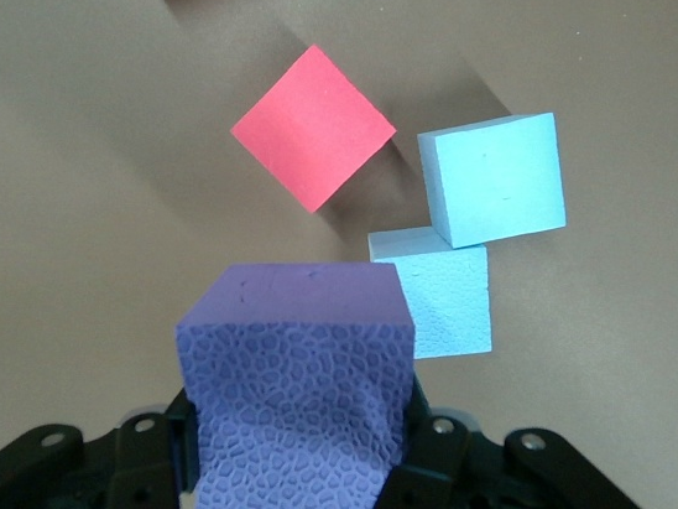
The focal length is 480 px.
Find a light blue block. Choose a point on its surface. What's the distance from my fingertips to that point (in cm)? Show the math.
Where the fingertips would meet: pixel (306, 398), depth ~ 16.4 cm
Light blue block: pixel (490, 171), depth ~ 24.5 cm
Forward = object depth - fingertip depth = 24.5 - 16.4 = 8.1 cm
Right of the fingertips ~ 8.9 cm
Down from the fingertips ~ -8.6 cm
Straight-line distance = sqrt(forward**2 + right**2 + down**2) = sqrt(8.1**2 + 8.9**2 + (-8.6)**2) = 14.8 cm
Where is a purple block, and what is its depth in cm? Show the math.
Location: (296, 353)
Opposite edges: (184, 385), (411, 385)
Size in the image = 411 - 184 = 227 px
True size ~ 6.0 cm
Depth = focal length * true size / size in the image = 480 * 6.0 / 227 = 12.7 cm
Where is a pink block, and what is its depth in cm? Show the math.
Location: (314, 130)
Opposite edges: (269, 171), (354, 88)
Size in the image = sqrt((354 - 269)**2 + (171 - 88)**2) = 119 px
True size ~ 6.0 cm
Depth = focal length * true size / size in the image = 480 * 6.0 / 119 = 24.2 cm
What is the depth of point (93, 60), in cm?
29.7
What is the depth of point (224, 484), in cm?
12.9
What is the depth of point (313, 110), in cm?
24.2
